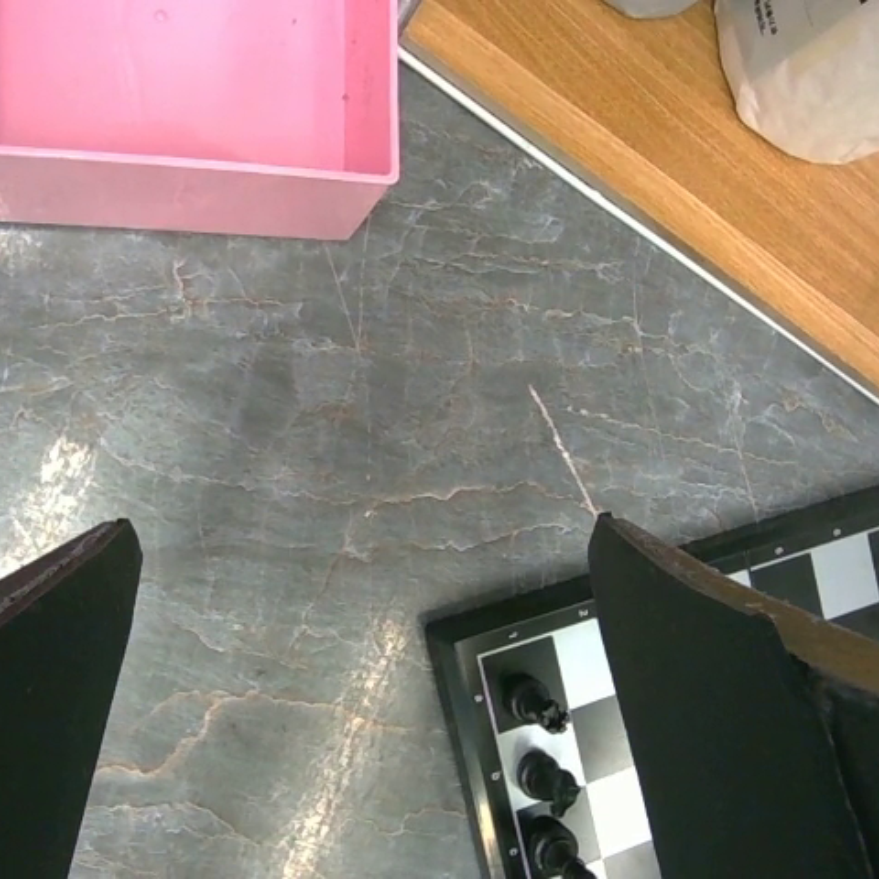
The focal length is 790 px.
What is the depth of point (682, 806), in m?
0.107
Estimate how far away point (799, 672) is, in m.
0.079
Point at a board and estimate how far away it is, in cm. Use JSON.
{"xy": [810, 557], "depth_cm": 34.7}
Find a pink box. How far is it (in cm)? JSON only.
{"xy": [136, 114], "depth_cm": 29.9}
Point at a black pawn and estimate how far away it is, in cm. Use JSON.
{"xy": [546, 782], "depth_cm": 30.7}
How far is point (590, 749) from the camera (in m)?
0.319
